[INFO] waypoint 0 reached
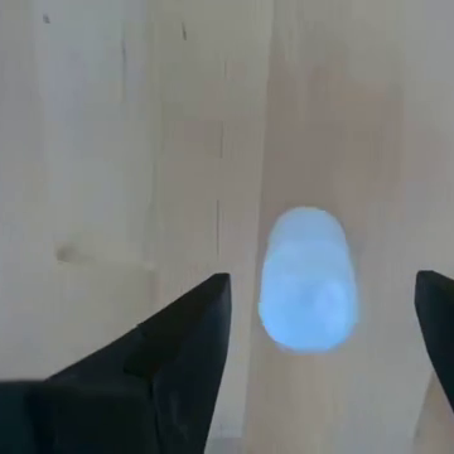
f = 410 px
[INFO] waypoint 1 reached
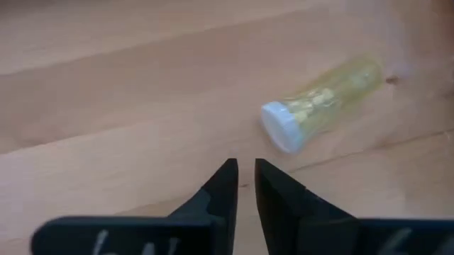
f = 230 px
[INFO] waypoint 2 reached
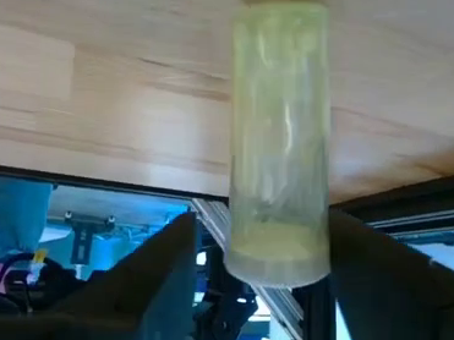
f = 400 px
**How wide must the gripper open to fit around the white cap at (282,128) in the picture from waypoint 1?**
About 0.6 in

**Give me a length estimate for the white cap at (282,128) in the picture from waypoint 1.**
About 1.2 in

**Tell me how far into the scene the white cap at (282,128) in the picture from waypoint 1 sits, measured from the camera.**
About 4.7 in

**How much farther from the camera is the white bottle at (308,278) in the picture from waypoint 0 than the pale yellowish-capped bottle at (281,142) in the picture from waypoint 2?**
1.4 in

